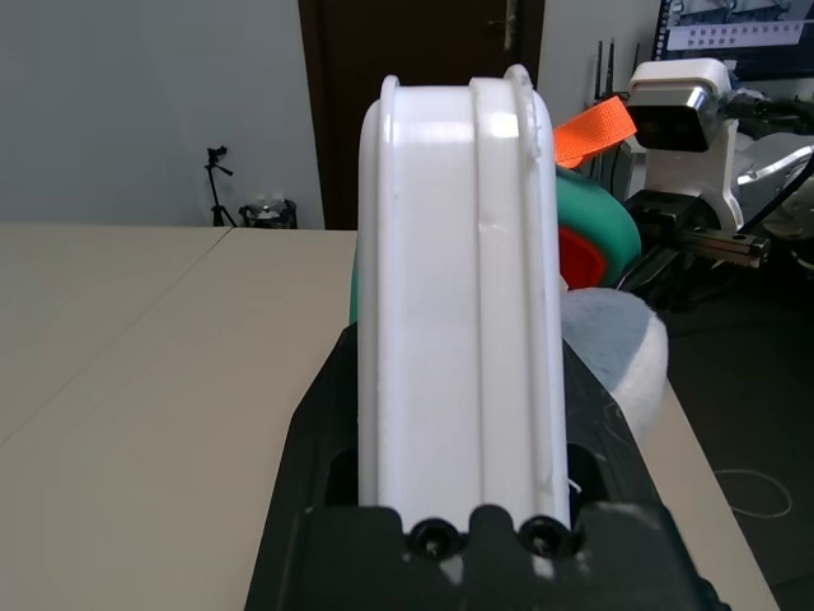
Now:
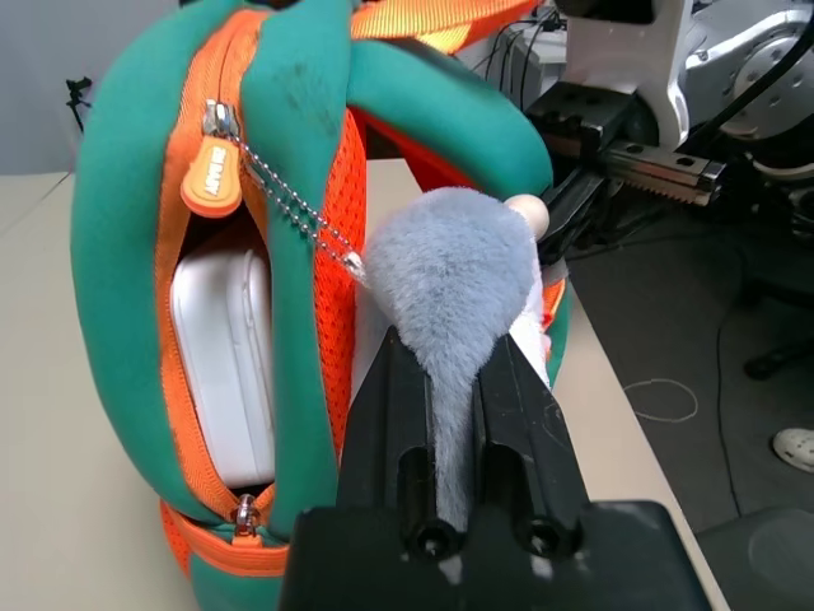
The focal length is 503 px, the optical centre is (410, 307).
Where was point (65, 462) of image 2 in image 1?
[252, 440]
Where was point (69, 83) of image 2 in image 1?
[209, 150]
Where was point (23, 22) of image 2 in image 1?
[184, 104]
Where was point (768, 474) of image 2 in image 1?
out of view
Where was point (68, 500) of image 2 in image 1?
[257, 466]
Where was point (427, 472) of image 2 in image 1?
on the gripper
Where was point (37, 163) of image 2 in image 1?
[175, 215]
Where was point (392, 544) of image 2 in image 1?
on the gripper
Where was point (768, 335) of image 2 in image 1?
out of view
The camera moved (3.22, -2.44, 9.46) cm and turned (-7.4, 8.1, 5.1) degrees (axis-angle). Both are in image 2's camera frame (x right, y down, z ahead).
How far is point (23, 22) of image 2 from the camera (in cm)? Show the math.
Same point in image 1: (184, 104)
Lens distortion: small
With the camera's turn undone = (184, 104) rotated by (7.4, -8.1, -5.1) degrees = (50, 30)
Disparity in x = 50 - 23 = 27 px
Pixels from centre = 50 - 410 = -360 px
Depth = (focal length · move right - pixels from centre · move ahead) / disparity = (503 · 3.22 - (-360) · 9.46) / 27 = (1619.66 - (-3405.6)) / 27 = 5025.26 / 27 = 186.1 cm
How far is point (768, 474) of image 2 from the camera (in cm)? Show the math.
Same point in image 1: out of view, so can't triangulate
Depth ≈ 124.3 cm
